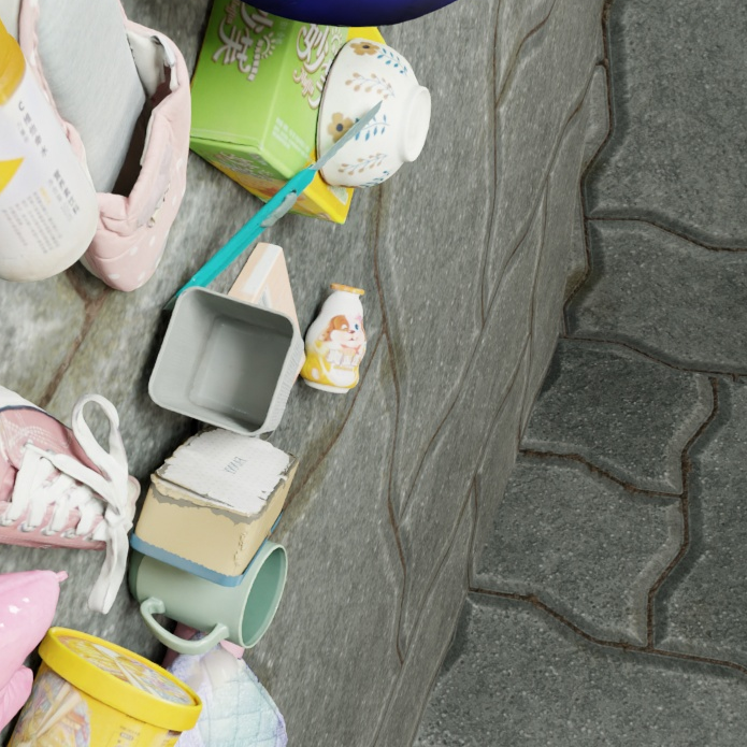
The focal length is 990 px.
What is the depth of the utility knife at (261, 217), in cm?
71.5
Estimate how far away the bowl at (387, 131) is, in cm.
75.6
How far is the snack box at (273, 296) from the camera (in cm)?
88.5
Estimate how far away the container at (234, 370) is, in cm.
74.5
